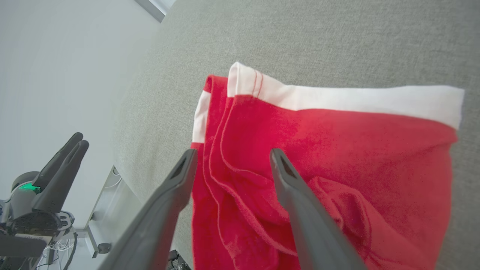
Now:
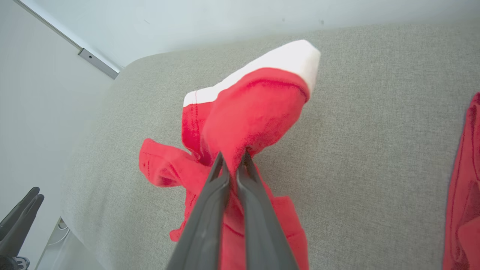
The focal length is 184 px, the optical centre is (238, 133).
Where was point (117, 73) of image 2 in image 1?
[164, 15]
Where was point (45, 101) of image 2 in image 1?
[95, 44]
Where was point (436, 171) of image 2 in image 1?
out of view
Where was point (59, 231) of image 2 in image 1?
[114, 176]
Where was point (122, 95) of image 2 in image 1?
[179, 25]
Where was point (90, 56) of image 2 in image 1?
out of view
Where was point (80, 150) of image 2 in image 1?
[131, 94]
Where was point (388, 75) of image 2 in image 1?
out of view
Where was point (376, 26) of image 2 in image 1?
out of view
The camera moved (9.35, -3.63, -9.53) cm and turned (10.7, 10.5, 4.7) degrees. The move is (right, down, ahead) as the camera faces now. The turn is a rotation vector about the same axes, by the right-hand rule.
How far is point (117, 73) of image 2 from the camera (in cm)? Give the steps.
Same point in image 1: (164, 15)
Lens distortion: small
Corrected for the turn = (164, 15) rotated by (-10.7, -10.5, -4.7) degrees = (122, 58)
Disparity in y = 58 - 73 = -15 px
Pixels from centre = 58 - 133 = -75 px
Depth = (focal length × move down - pixels from centre × move ahead) / disparity = (184 × (-3.63) - (-75) × (-9.53)) / (-15) = (-667.92 - 714.75) / (-15) = -1382.67 / (-15) = 92.2 cm
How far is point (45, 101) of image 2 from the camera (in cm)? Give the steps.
Same point in image 1: (95, 44)
Lens distortion: too large to triangulate
Depth ≈ 71.0 cm
